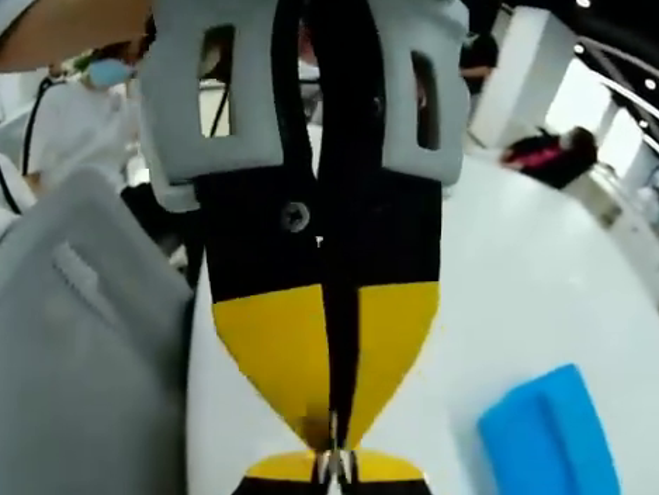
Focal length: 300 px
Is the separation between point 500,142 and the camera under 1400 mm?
no
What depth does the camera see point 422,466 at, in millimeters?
Roughly 174 mm.
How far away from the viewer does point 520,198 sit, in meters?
The depth is 0.610 m.
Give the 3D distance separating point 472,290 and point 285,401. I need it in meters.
Somewhere around 0.331 m.
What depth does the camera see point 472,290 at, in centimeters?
The camera is 33.1 cm from point 472,290.
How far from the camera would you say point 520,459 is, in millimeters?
The camera is 153 mm from point 520,459.
